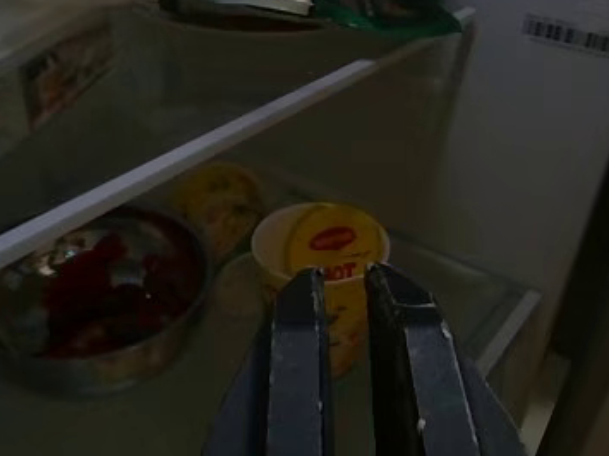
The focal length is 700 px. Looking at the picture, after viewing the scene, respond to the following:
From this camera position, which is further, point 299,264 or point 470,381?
point 299,264

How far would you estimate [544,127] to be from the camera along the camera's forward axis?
0.501 meters

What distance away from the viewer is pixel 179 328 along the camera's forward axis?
458 millimetres

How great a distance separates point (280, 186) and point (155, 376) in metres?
0.211

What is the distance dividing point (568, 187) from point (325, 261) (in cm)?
20.4

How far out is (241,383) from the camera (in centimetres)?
8.0

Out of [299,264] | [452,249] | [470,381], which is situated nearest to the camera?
[470,381]

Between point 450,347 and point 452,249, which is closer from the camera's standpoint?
point 450,347

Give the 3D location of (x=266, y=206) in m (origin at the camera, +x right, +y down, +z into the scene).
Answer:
(-0.031, -0.018, 0.576)

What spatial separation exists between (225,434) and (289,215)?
389mm

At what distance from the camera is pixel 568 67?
1.542 feet

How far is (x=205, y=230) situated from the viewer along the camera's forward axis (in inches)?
21.09

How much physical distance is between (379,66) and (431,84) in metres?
0.138

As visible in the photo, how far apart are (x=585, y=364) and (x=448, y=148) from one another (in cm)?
22.4

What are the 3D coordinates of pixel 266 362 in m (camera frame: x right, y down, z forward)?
(-0.004, 0.015, 0.081)

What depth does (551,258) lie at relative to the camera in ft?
1.827

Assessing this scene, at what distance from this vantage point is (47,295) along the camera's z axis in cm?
49.3

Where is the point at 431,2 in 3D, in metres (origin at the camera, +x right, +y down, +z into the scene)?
(0.078, -0.138, 0.428)

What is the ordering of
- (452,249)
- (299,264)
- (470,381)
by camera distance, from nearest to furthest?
(470,381) < (299,264) < (452,249)

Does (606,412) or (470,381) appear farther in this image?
(606,412)

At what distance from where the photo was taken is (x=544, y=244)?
0.553m

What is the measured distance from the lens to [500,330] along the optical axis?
55.6 centimetres

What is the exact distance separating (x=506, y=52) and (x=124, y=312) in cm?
32.5
